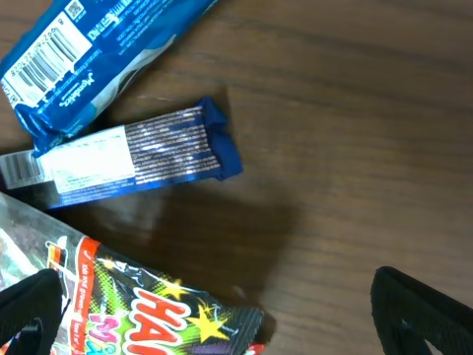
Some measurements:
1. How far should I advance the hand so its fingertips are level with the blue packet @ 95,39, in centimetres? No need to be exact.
6
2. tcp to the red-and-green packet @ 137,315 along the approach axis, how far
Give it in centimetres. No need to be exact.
2
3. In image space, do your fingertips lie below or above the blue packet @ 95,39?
below
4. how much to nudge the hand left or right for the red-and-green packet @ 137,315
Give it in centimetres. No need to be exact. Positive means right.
-3
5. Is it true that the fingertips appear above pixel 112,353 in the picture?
yes
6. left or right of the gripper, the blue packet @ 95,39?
left
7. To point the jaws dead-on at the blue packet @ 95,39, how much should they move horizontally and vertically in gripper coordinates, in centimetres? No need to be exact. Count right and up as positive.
-4, 7
